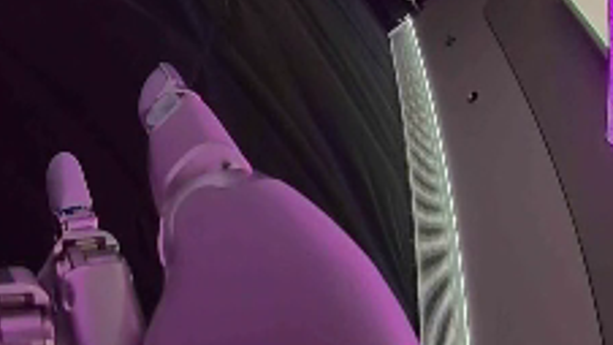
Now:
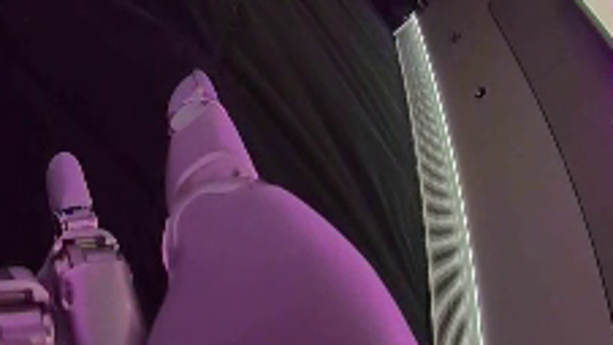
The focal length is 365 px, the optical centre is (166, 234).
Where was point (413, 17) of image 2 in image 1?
[408, 19]
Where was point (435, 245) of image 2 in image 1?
[424, 246]
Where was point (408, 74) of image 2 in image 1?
[401, 75]
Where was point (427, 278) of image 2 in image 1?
[415, 280]
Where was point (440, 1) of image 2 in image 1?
[436, 4]
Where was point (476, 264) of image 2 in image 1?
[465, 267]
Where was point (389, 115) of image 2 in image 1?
[381, 115]
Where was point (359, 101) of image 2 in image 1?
[351, 100]
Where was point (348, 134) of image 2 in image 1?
[339, 132]
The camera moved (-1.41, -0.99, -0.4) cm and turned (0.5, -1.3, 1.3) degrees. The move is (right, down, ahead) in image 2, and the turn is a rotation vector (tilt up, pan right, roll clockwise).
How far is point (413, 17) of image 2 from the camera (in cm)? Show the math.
In image 1: (408, 19)
Lens distortion: too large to triangulate
Depth: about 243.7 cm
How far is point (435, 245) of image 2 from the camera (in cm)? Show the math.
In image 1: (424, 246)
Lens distortion: too large to triangulate
Depth: about 151.9 cm
